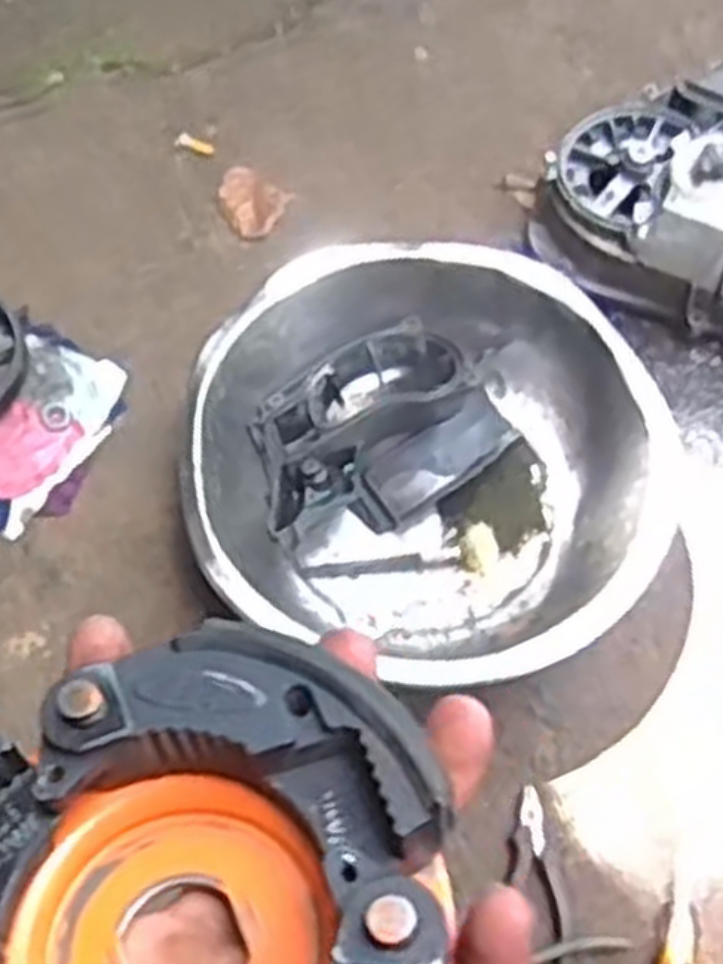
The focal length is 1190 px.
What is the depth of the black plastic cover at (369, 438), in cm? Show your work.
Opposite edges: (268, 506), (521, 433)
Real size ≈ 20.9 cm
Size in pixels = √((521 − 268)² + (506 − 433)²) = 263 px
Distance from the camera = focal length × real size ÷ size in pixels = 1190 × 20.9 ÷ 263 = 94.6 cm
